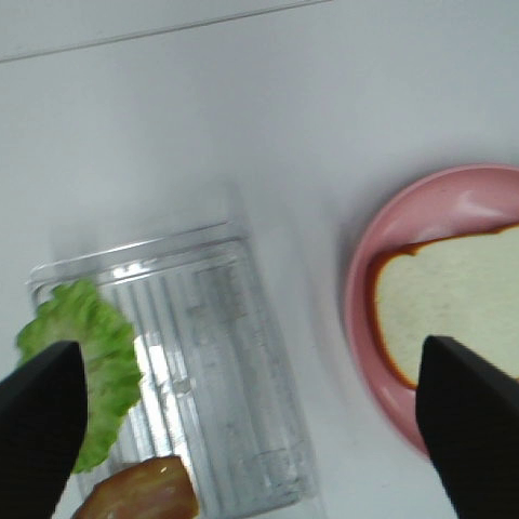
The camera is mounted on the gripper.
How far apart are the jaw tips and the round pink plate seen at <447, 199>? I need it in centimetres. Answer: 29.7
